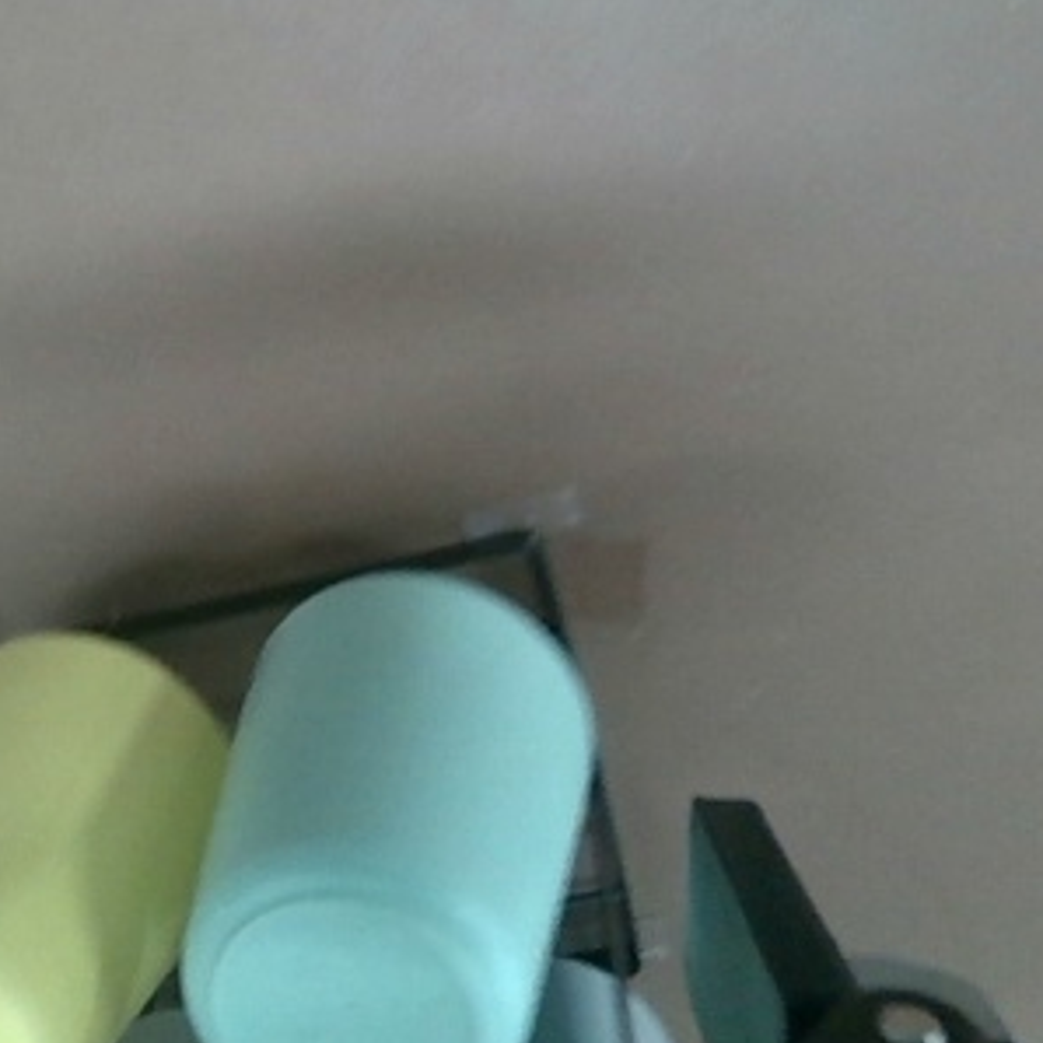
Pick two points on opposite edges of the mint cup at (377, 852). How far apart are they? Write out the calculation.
True size ≈ 6.1 cm
Endpoints: (218, 813), (564, 899)
Size in the image = √((564 - 218)² + (899 - 813)²) = 357 px
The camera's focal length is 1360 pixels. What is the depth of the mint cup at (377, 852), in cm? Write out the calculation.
Depth = focal length · true size / size in the image = 1360 · 6.1 / 357 = 23.2 cm
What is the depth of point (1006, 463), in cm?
35.3
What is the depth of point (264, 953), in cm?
21.3
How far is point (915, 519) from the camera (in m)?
0.358
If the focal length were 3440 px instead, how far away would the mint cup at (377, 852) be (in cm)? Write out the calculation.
Depth = focal length · true size / size in the image = 3440 · 6.1 / 357 = 58.8 cm
